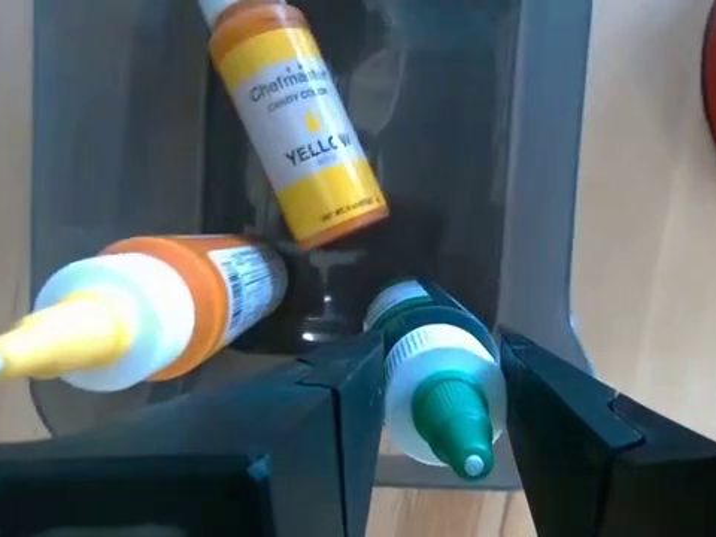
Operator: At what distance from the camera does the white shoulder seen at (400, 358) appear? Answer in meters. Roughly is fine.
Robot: 0.09 m
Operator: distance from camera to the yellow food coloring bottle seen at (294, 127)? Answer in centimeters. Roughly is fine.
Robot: 15 cm
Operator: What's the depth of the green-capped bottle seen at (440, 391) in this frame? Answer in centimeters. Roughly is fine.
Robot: 8 cm
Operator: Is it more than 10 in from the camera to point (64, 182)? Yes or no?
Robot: no
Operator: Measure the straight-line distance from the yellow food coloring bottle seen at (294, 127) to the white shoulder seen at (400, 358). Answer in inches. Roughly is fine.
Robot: 4 in
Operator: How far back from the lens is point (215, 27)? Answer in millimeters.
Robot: 158 mm
